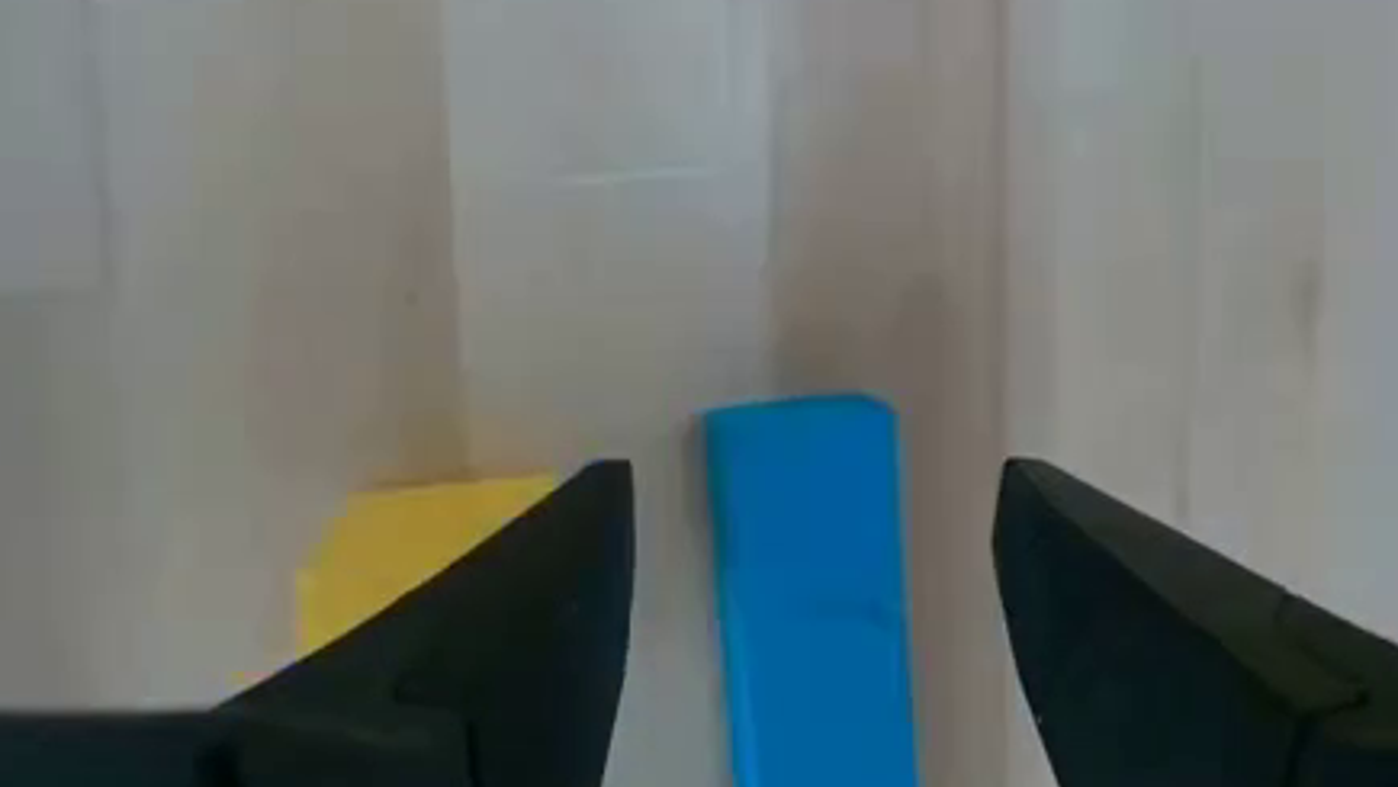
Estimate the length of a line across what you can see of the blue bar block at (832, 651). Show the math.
Actual size: about 2.5 cm
Endpoints: (721, 659), (907, 646)
Size in the image = sqrt((907 - 721)^2 + (659 - 646)^2) = 186 px
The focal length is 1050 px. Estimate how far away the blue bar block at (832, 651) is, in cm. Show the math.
Distance from the camera = focal length * actual size / size in the image = 1050 * 2.5 / 186 = 14.1 cm
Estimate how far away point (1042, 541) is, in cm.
9.2
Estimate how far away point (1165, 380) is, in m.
0.16
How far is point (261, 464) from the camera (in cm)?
14.2
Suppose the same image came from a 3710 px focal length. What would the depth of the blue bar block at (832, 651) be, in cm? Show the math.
Distance from the camera = focal length * actual size / size in the image = 3710 * 2.5 / 186 = 49.9 cm
